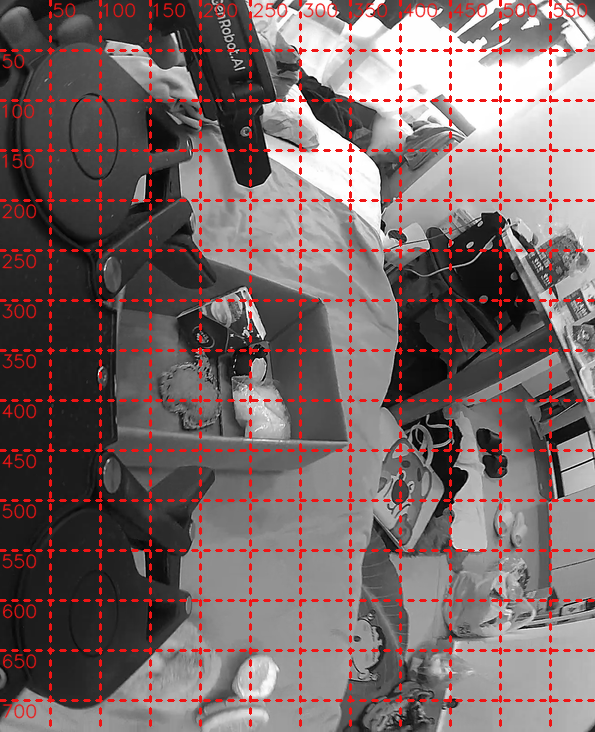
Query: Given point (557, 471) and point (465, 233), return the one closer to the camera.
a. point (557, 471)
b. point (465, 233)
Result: b
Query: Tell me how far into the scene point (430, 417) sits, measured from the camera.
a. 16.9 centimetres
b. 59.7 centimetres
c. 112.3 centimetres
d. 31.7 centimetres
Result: c
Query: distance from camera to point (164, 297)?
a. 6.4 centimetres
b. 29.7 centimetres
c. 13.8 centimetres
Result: b
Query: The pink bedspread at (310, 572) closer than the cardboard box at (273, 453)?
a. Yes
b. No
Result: b
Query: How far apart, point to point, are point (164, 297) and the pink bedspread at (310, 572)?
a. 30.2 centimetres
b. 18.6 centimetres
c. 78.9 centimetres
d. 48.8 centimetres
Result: a
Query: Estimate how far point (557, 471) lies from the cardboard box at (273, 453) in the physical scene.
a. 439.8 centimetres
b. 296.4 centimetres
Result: b
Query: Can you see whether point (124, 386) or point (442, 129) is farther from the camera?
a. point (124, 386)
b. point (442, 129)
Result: b
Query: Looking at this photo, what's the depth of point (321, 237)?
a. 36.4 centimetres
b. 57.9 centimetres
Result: b
